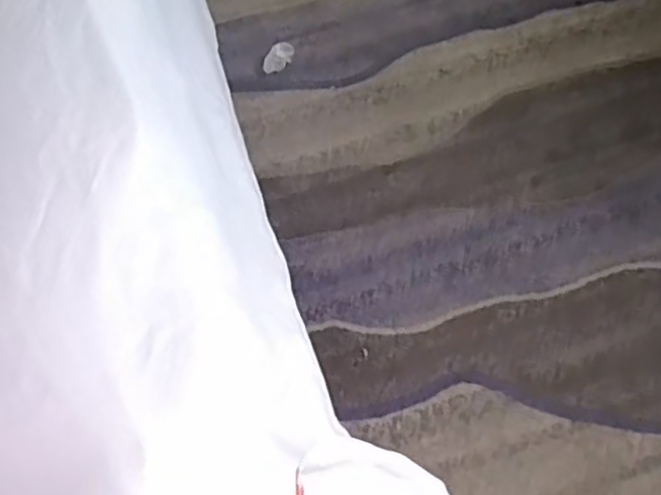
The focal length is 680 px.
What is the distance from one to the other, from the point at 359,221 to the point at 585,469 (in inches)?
16.04

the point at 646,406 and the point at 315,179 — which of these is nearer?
the point at 646,406

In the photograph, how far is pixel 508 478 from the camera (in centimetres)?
71.9

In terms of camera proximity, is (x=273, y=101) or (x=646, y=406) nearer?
(x=646, y=406)

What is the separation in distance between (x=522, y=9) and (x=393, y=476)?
0.905 metres

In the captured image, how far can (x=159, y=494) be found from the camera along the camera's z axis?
203 mm

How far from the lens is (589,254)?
86.3 centimetres

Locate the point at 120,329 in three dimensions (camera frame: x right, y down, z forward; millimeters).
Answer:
(-71, 28, 230)

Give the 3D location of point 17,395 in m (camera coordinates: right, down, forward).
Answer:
(-0.097, 0.046, 0.209)

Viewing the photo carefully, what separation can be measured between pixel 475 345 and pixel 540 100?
0.431 meters

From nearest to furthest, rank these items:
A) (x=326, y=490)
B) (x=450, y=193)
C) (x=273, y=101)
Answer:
(x=326, y=490)
(x=450, y=193)
(x=273, y=101)

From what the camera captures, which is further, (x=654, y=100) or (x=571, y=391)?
(x=654, y=100)

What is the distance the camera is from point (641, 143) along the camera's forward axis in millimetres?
961

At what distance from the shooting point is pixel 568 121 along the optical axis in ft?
3.268

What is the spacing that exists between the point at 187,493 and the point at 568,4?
46.38 inches

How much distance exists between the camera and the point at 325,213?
0.932 metres

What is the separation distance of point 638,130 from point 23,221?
92.8 cm

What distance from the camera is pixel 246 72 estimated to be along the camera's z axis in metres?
1.079

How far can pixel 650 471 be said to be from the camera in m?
0.715

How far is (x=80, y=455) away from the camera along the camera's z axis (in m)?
0.201

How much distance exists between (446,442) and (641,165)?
49.1 cm

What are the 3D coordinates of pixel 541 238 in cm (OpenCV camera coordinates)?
(27.5, -1.1, 88.4)

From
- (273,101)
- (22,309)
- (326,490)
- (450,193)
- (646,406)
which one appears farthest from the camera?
(273,101)
